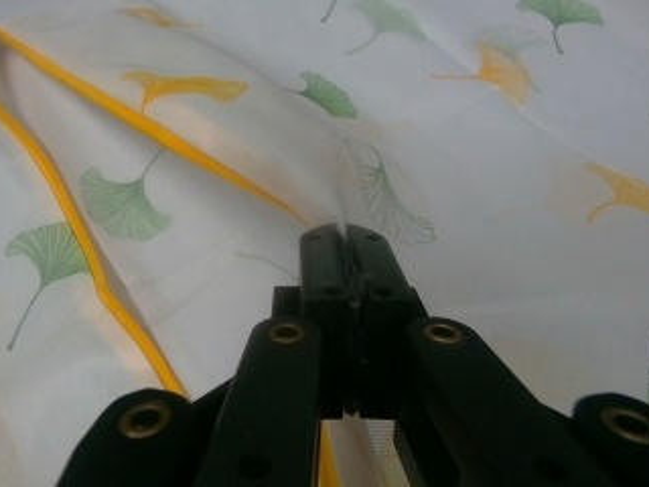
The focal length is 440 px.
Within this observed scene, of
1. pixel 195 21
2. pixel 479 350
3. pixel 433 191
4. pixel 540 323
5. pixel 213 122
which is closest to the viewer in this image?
pixel 479 350

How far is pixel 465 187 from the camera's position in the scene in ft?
0.768

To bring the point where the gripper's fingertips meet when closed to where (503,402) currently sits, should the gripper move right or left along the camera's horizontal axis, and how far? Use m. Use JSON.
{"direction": "right", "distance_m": 0.022}

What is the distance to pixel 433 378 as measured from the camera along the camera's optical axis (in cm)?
6.4

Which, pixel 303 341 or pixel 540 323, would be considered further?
pixel 540 323

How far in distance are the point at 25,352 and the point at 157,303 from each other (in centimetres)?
5.7

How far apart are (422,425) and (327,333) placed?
2.2 centimetres

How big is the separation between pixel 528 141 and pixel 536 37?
9.4cm

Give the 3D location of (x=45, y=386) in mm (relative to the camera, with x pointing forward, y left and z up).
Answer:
(171, 113, -58)

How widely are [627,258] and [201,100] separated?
215 mm

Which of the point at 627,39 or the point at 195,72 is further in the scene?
the point at 627,39

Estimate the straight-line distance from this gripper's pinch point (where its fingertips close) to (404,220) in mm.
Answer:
117

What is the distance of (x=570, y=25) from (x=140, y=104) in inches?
11.28

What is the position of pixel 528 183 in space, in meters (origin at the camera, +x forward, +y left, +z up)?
(0.239, -0.107, 0.032)

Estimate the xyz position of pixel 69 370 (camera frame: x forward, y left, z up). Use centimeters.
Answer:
(17.5, 10.5, -5.2)

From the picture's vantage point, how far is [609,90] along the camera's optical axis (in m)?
0.279

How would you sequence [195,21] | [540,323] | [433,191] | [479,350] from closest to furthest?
[479,350], [540,323], [433,191], [195,21]

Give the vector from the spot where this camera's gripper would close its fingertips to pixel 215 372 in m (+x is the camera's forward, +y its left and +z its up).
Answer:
(0.067, 0.046, -0.047)

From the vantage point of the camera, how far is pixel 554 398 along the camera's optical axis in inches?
7.40

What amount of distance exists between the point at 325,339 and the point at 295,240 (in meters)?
0.131

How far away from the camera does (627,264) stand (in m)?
0.221

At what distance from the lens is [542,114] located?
10.40 inches

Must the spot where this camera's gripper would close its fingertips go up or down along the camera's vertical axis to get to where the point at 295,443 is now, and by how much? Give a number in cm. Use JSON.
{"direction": "down", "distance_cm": 1.7}

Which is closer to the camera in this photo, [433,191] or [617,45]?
[433,191]

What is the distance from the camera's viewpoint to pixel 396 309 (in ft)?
0.263

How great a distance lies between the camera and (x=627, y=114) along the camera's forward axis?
0.887 feet

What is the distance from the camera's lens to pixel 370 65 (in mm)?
272
